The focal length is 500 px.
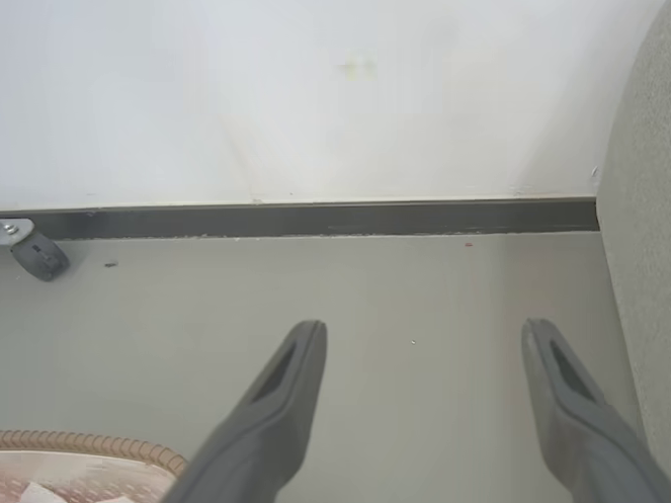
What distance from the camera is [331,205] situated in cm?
60.1

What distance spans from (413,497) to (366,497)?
0.040m

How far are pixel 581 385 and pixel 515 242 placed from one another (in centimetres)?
49.6

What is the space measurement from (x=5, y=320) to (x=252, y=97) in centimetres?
40.9

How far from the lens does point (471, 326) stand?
48.5 centimetres

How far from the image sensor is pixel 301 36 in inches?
18.71

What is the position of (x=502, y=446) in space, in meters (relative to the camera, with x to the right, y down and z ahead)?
(0.143, 0.169, 0.389)

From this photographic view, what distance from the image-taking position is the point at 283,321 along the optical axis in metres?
0.550

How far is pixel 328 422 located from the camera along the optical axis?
452mm

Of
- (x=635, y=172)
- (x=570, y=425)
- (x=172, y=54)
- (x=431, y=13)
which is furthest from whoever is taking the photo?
(x=172, y=54)

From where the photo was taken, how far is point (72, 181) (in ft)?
2.205

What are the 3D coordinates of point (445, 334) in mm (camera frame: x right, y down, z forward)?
(112, 84, 486)

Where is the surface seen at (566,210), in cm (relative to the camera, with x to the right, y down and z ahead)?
(25.6, -5.0, 51.9)

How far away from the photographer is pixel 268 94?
1.720ft

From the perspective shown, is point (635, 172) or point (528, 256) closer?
point (635, 172)

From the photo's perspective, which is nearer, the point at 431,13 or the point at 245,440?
the point at 245,440

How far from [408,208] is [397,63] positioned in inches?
6.46

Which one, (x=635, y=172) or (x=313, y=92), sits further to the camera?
(x=313, y=92)

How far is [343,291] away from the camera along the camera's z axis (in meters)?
0.563

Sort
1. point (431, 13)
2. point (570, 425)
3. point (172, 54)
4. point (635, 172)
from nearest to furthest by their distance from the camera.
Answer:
point (570, 425) < point (635, 172) < point (431, 13) < point (172, 54)

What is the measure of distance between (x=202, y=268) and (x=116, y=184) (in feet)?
0.460

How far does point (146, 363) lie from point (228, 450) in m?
0.522

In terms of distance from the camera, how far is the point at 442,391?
1.453 ft
